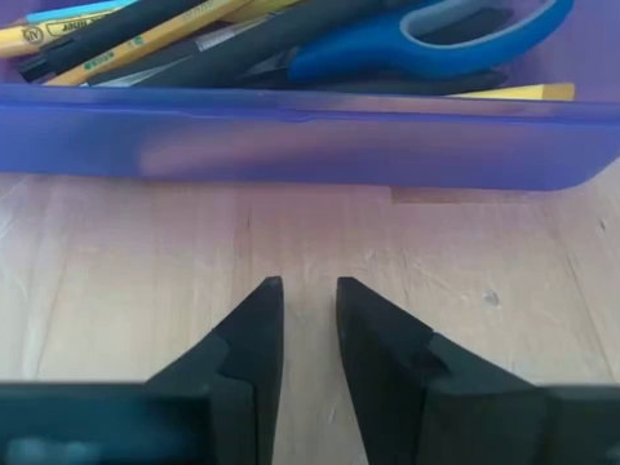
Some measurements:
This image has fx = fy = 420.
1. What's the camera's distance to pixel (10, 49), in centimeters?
12
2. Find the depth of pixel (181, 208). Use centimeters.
12
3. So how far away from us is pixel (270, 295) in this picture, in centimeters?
9
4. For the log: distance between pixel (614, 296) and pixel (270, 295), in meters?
0.09
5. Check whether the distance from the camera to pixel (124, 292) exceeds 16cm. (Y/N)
N
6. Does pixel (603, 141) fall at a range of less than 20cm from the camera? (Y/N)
Y
